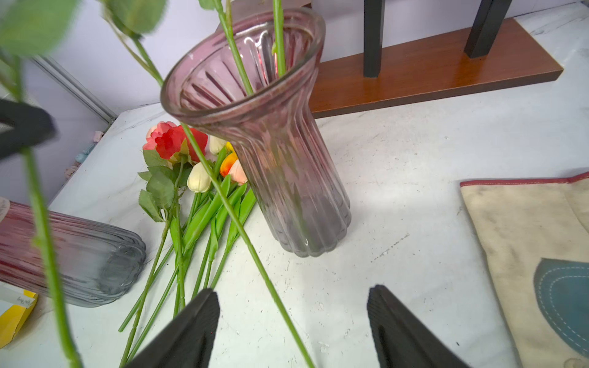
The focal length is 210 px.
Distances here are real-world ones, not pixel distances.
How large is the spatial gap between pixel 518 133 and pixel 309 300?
329 millimetres

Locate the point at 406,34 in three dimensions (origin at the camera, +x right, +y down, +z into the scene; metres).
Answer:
(0.228, -0.268, 0.408)

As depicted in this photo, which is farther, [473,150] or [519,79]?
[519,79]

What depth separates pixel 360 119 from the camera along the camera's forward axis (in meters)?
0.356

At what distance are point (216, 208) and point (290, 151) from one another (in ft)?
0.715

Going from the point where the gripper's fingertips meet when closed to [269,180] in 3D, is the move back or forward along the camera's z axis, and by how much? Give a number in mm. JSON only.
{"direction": "forward", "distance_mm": 58}

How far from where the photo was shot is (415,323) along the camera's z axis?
0.226ft

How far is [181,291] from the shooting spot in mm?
276

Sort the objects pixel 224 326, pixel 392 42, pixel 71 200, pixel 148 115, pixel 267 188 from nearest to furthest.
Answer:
pixel 267 188
pixel 224 326
pixel 392 42
pixel 71 200
pixel 148 115

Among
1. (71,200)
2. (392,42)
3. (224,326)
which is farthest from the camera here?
(71,200)

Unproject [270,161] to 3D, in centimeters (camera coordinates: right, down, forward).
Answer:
(-1.4, -1.2, 13.9)

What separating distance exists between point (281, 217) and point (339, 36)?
403 millimetres

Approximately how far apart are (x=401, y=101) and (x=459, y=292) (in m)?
0.266

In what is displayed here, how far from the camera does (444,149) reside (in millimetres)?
282

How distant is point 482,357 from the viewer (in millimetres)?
174

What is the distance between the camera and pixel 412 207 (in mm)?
255

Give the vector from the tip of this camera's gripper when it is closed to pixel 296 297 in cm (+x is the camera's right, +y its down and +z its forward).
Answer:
(0.5, 7.7, 14.4)

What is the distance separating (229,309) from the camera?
0.253 meters

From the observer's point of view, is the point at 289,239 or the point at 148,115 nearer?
the point at 289,239

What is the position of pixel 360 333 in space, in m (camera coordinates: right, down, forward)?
(0.069, 0.143, 0.205)

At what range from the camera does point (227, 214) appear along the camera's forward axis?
31.2cm

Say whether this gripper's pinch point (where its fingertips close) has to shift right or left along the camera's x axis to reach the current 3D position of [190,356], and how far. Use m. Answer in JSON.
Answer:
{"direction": "left", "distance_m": 0.037}

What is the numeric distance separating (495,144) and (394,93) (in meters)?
0.152

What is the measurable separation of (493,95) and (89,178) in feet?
2.769

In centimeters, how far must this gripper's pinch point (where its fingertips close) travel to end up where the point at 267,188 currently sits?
8.2

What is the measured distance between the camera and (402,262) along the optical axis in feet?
0.746

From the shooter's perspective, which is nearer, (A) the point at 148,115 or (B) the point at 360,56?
(B) the point at 360,56
